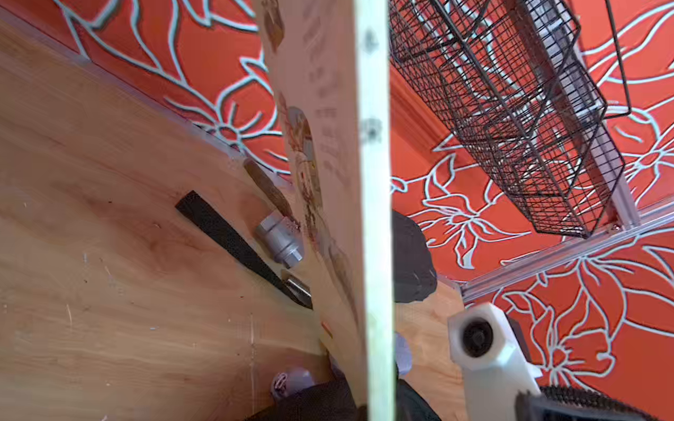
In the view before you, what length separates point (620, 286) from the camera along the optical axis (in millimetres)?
663

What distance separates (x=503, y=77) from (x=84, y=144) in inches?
18.23

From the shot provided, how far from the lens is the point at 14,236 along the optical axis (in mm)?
295

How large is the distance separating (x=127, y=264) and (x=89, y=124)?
0.452 feet

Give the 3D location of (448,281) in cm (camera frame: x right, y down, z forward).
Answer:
(27.9, 16.4, 85.0)

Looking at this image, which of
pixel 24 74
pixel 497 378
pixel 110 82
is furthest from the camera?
pixel 110 82

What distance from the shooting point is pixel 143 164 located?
1.303 ft

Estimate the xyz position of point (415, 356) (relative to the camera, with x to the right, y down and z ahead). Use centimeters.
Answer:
(13.8, 23.4, 59.5)

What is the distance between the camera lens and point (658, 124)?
49.8 centimetres

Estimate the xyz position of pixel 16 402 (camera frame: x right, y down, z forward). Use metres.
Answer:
(-0.207, 0.118, 0.254)

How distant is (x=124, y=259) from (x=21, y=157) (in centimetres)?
10.6

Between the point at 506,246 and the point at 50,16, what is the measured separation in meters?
0.805

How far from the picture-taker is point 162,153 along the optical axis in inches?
16.49

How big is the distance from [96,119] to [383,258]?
1.343ft

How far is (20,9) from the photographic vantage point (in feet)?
1.253

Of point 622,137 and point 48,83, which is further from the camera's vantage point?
point 622,137

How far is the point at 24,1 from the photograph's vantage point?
381 millimetres

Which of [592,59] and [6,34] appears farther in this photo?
[592,59]

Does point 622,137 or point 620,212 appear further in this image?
point 620,212

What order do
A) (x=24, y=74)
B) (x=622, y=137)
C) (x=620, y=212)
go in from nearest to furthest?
(x=24, y=74) < (x=622, y=137) < (x=620, y=212)

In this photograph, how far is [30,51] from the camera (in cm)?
36.8

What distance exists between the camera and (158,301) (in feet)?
1.133

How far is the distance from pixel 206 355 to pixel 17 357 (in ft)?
0.434
